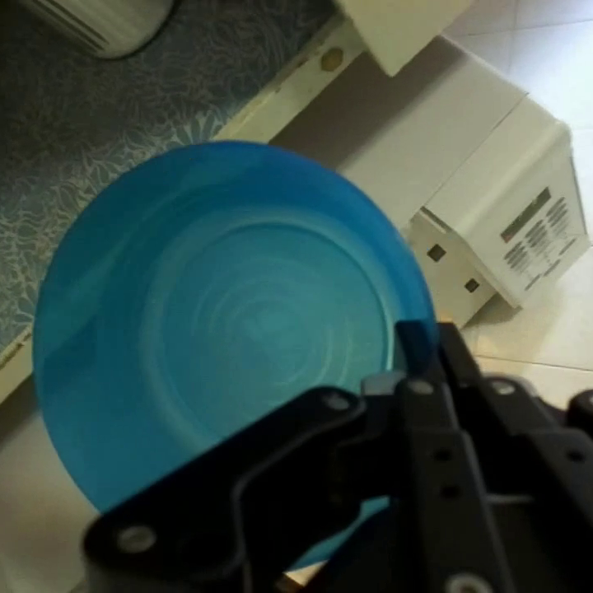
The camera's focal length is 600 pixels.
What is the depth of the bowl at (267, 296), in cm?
16.7
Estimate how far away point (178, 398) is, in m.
0.184
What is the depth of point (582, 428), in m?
0.118
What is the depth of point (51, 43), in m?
0.325
